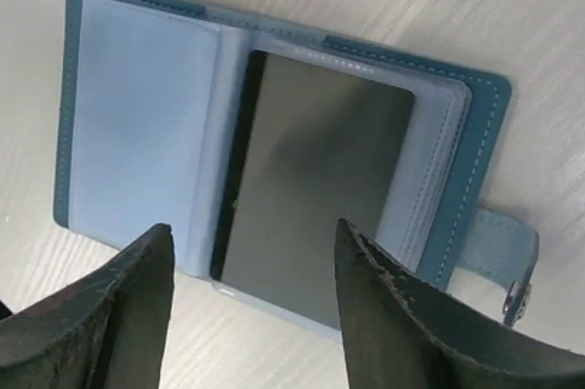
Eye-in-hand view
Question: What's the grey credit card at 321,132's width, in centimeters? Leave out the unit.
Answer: 5.4

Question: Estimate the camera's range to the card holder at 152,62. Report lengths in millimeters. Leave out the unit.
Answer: 193

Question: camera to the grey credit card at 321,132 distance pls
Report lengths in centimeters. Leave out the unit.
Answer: 17.8

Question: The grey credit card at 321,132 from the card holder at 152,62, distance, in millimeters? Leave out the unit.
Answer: 64

